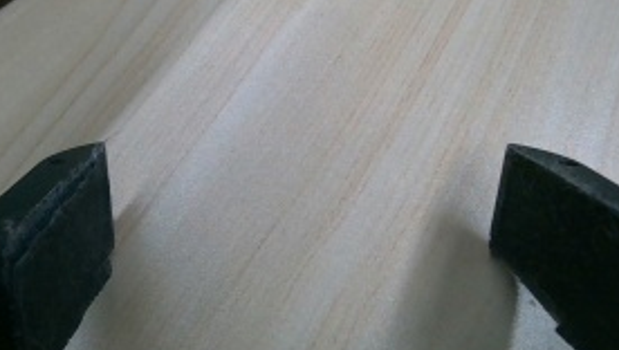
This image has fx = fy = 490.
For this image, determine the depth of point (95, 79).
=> 116 mm.
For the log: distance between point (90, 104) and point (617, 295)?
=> 109 mm.
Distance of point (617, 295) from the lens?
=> 73 mm.
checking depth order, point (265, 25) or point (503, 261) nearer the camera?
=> Point (503, 261).
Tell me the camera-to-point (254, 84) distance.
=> 120 mm.
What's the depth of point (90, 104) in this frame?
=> 113 mm.
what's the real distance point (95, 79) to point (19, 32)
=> 27 mm.
